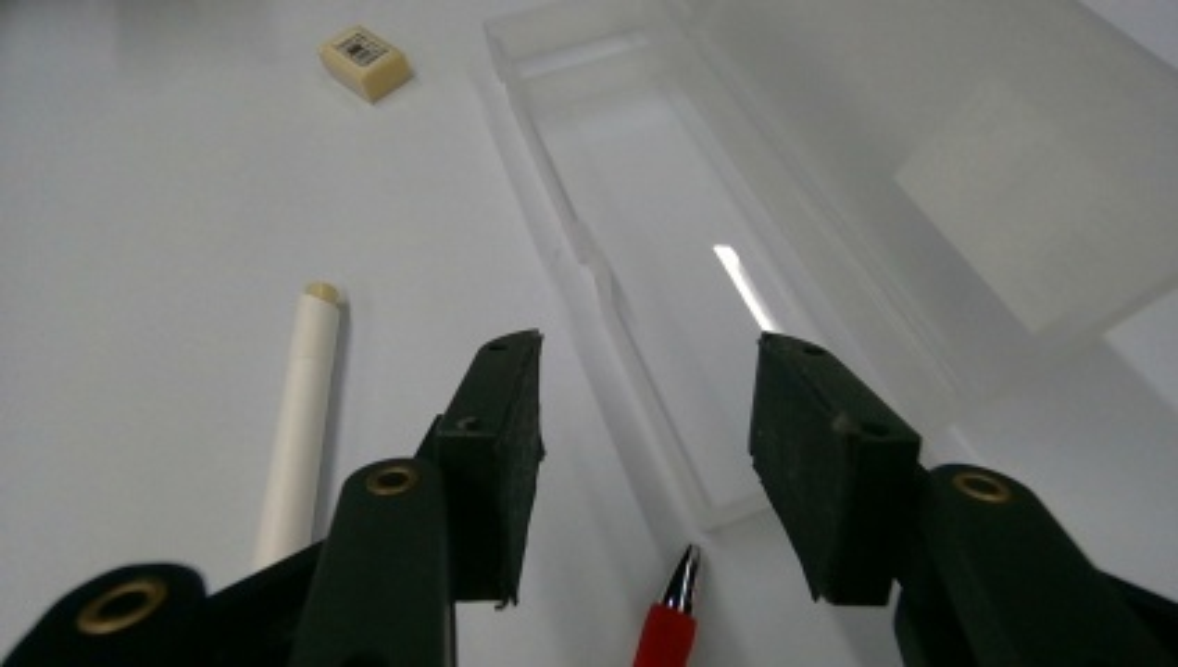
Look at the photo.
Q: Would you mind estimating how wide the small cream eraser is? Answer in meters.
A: 0.025
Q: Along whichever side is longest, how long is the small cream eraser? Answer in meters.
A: 0.035
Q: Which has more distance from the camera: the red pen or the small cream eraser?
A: small cream eraser
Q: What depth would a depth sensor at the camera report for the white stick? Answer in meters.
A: 0.156
